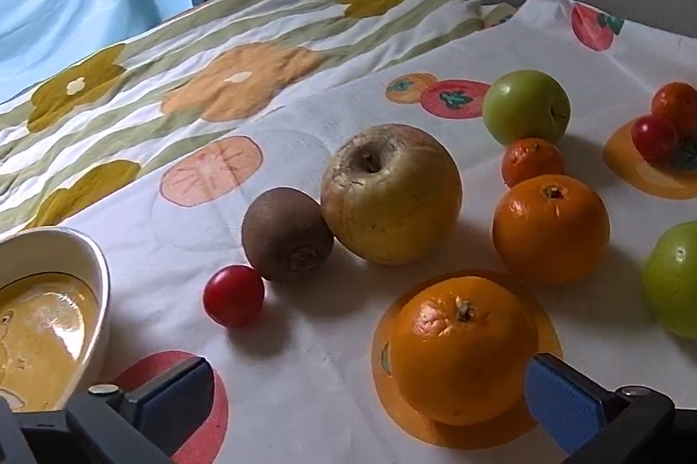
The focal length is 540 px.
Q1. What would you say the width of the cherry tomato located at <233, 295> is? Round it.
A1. The real width of the cherry tomato located at <233, 295> is roughly 0.03 m.

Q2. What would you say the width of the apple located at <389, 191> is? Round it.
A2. The real width of the apple located at <389, 191> is roughly 0.07 m.

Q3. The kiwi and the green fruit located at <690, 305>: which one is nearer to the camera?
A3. Depth-wise, of the kiwi and the green fruit located at <690, 305>, the nearer is the green fruit.

